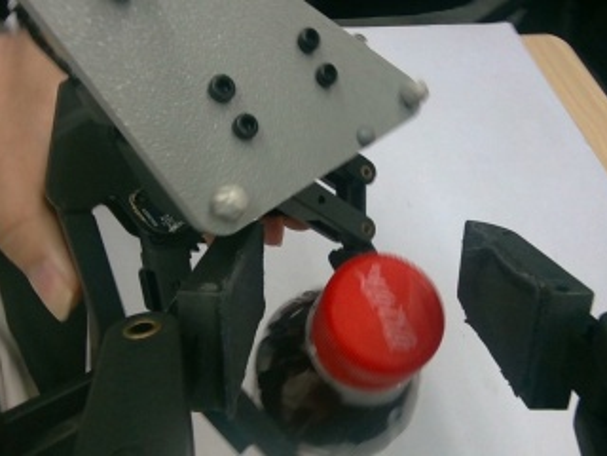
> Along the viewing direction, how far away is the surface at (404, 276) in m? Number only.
0.088
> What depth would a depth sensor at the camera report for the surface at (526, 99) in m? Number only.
0.455
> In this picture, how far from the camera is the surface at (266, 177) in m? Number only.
0.063
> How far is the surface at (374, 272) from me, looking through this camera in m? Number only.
0.087
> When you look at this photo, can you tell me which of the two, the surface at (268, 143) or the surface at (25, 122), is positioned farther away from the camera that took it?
surface at (25, 122)
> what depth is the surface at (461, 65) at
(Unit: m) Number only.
0.473
